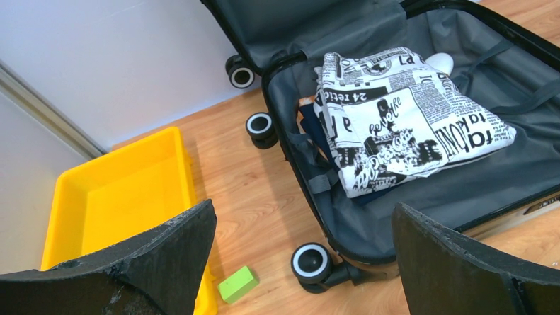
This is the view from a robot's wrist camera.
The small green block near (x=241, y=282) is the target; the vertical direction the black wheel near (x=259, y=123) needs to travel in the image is down.
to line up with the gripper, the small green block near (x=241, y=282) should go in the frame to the right.
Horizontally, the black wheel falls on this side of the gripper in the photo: left
